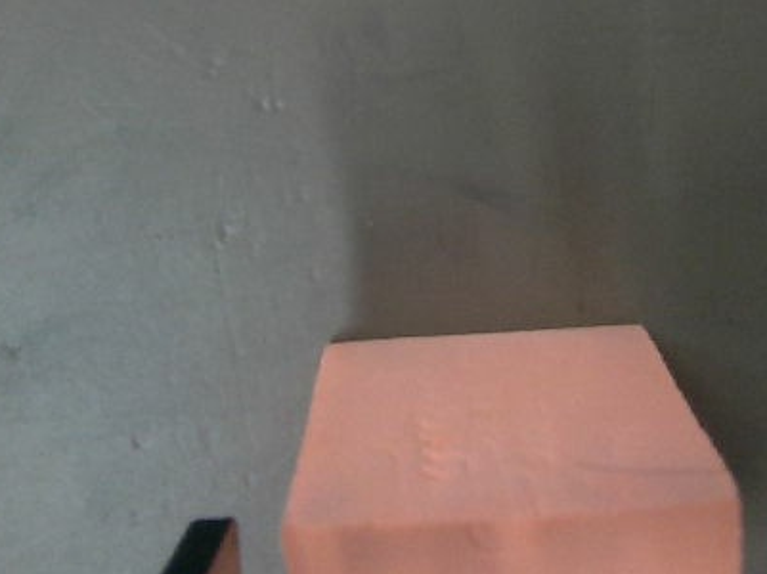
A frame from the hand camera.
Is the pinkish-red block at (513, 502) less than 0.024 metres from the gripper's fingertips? No.
